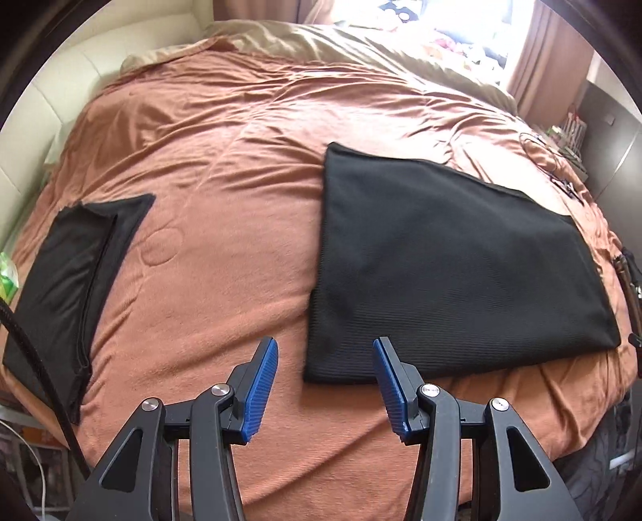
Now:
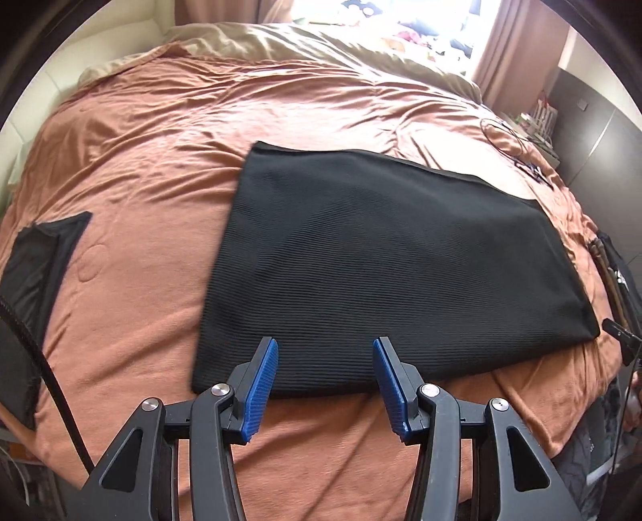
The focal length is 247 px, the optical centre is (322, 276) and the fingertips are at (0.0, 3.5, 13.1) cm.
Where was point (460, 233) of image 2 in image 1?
[514, 244]
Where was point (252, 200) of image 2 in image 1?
[344, 198]
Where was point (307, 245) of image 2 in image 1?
[400, 246]
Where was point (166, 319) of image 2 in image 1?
[265, 308]
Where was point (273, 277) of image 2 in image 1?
[375, 272]
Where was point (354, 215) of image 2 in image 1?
[432, 221]
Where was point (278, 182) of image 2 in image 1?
[362, 184]
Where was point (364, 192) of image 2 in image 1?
[437, 201]
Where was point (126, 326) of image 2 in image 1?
[212, 313]
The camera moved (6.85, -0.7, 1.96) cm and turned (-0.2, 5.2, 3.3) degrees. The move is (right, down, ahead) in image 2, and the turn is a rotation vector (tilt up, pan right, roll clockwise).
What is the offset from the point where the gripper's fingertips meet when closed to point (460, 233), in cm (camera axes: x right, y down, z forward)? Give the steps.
Same point in image 1: (514, 244)
Lens distortion: too large to triangulate
Depth by eye ≈ 26.5 cm
Right of the camera ≈ 16.9 cm
Down from the camera ≈ -5.3 cm
From the fingertips = (right, down, depth) − fingertips = (16.9, -5.3, 26.5) − (0.0, 3.5, 13.1) = (16.9, -8.8, 13.4) cm
Is that point where the fingertips would close? no
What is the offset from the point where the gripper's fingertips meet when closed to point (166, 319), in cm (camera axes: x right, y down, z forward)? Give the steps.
Same point in image 1: (265, 308)
Lens distortion: too large to triangulate
Depth by eye ≈ 17.9 cm
Right of the camera ≈ -13.3 cm
Down from the camera ≈ 3.7 cm
From the fingertips = (right, down, depth) − fingertips = (-13.3, 3.7, 17.9) − (0.0, 3.5, 13.1) = (-13.3, 0.2, 4.8) cm
Is that point where the fingertips would close? no
